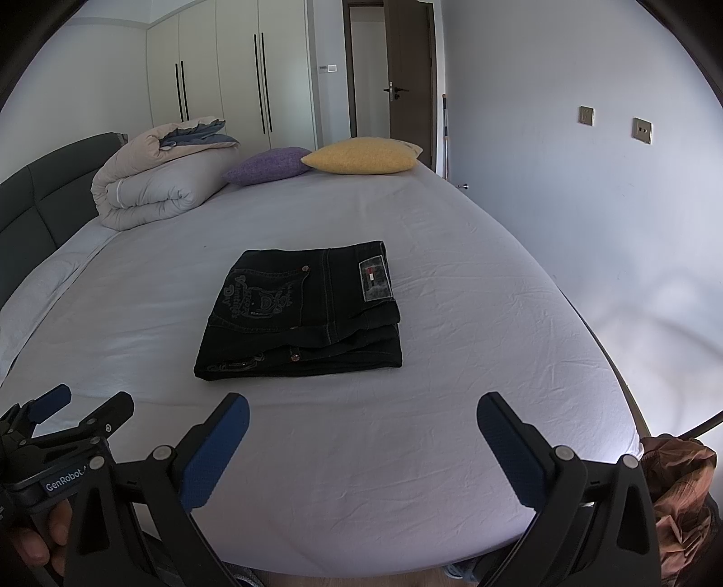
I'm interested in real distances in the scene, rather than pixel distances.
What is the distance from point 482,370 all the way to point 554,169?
157.7cm

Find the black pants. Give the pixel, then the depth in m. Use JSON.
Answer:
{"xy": [301, 316], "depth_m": 0.346}

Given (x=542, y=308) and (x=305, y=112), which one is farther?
(x=305, y=112)

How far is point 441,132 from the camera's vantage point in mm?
2600

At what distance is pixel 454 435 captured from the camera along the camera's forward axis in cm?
22.7

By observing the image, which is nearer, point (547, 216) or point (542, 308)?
point (542, 308)

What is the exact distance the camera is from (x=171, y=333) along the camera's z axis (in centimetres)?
36.1

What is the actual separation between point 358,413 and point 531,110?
1997 mm

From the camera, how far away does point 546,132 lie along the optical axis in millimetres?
1108

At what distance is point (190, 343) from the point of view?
1.123 ft

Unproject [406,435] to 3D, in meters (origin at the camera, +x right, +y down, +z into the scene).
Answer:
(0.042, 0.112, 0.234)

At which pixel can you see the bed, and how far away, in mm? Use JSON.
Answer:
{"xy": [407, 452], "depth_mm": 220}

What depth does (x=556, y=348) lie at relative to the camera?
0.959ft

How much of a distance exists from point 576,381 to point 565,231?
1.373 m

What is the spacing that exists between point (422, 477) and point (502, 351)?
0.180 metres

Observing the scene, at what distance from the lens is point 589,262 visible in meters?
1.022

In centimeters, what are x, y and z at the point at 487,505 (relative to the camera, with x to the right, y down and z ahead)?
(10.4, 15.8, 16.9)

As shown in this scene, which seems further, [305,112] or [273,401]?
[305,112]

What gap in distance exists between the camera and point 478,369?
285 mm
